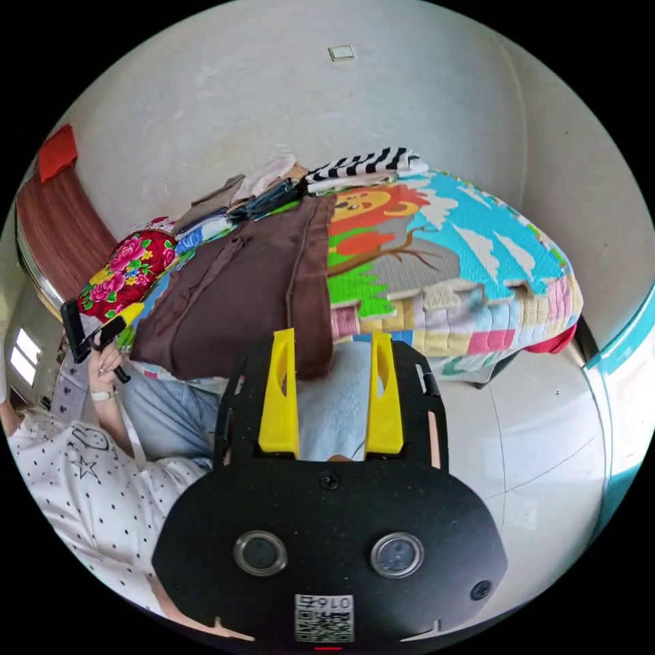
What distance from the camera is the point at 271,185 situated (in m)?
0.797

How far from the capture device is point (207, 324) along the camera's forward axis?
43.7 cm

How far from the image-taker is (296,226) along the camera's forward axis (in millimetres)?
596

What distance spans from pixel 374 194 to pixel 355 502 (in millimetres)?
843

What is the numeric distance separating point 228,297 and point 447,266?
1.664 ft

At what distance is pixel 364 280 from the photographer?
34.7 centimetres

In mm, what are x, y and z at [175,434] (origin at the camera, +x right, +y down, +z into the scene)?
(-591, 382, 534)

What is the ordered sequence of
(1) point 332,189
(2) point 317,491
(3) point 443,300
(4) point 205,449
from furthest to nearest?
(1) point 332,189 > (4) point 205,449 > (3) point 443,300 > (2) point 317,491

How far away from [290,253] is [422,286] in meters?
0.350

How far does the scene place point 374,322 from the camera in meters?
0.312

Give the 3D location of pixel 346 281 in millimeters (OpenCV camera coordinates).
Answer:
(31, -101, 358)

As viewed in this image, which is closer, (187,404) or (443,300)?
(443,300)

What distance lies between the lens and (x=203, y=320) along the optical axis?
0.448m

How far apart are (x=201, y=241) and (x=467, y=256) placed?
138.5 cm

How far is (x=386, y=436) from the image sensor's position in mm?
62

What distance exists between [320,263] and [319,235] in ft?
0.458

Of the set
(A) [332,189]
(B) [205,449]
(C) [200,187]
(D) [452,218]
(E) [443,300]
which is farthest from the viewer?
(C) [200,187]

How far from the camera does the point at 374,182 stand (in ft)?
2.345

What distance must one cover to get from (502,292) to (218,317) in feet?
1.956

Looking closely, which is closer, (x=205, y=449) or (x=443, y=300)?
(x=443, y=300)

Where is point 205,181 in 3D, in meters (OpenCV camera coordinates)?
(-0.968, -1.174, 1.013)

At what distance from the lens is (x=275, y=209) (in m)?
0.894

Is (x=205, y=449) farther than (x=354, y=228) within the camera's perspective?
Yes
